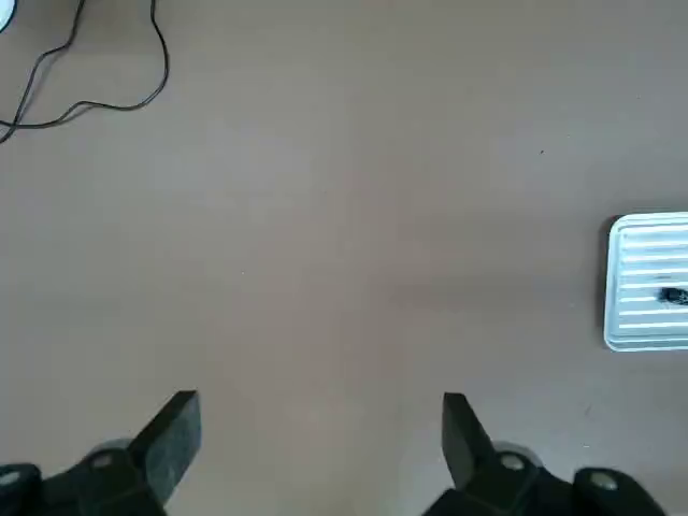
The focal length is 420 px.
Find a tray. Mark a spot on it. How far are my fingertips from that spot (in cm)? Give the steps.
Where the fingertips would meet: at (323, 399), depth: about 15.6 cm
Tray: at (634, 247), depth: about 58.3 cm
Forward = object depth - fingertip depth = 58.3 - 15.6 = 42.7 cm
Right of the fingertips: about 41.6 cm
Down from the fingertips: about -7.4 cm
Total distance = sqrt(forward^2 + right^2 + down^2) = sqrt(42.7^2 + 41.6^2 + (-7.4)^2) = 60.1 cm
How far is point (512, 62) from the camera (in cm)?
54.9
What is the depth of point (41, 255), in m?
0.61
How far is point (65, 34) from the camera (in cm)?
56.2
